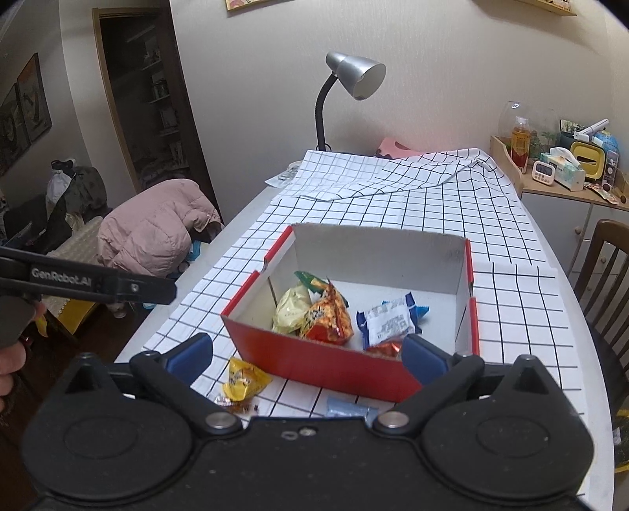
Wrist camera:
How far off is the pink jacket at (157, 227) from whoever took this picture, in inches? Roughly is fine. 39 inches
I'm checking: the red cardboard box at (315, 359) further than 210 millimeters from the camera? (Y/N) Y
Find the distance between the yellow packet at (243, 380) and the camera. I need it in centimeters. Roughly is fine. 33 centimeters
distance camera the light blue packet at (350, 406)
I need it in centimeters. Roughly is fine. 31 centimeters
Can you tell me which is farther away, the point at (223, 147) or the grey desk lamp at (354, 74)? the point at (223, 147)
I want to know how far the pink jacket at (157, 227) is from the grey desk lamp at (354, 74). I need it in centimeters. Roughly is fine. 85 centimeters
